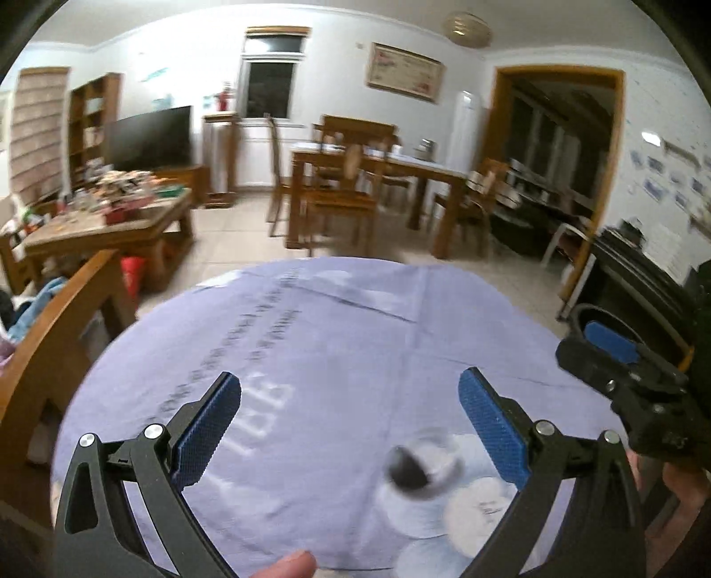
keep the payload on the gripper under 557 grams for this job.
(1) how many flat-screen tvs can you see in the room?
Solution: there is one tv.
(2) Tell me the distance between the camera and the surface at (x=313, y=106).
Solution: 109.0 inches
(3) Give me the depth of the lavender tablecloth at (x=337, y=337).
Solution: 10.6 inches
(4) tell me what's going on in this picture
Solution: a gripper is held over a cloth-covered surface in a home, with a wooden dining table and chairs, a cluttered low table and a doorway in the background.
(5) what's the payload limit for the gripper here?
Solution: the payload has to stay under 557 grams.
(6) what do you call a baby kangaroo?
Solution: a joey
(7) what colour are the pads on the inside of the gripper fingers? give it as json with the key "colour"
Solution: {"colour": "blue"}
